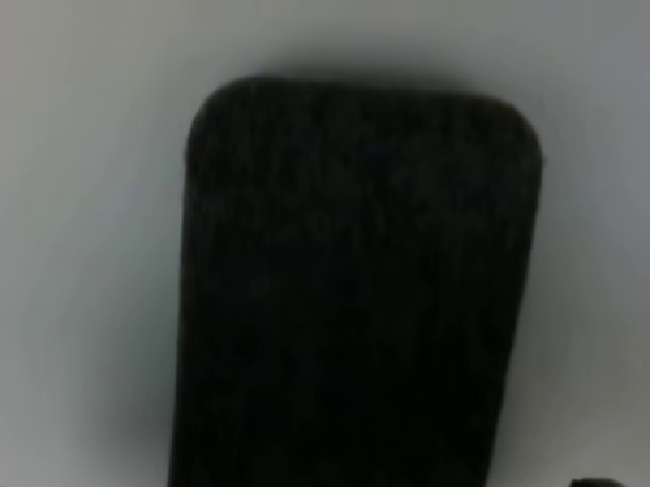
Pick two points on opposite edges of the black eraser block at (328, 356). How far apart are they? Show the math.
True size ≈ 5.0 cm
Endpoints: (179, 348), (507, 367)
Size in pixels = √((507 - 179)² + (367 - 348)²) = 329 px
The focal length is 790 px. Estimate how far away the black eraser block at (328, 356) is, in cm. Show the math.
Distance from the camera = focal length · true size / size in pixels = 790 · 5.0 / 329 = 12.0 cm
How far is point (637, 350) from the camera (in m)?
0.132
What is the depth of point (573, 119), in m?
0.121
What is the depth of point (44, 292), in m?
0.134
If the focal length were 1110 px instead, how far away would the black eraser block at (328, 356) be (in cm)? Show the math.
Distance from the camera = focal length · true size / size in pixels = 1110 · 5.0 / 329 = 16.9 cm
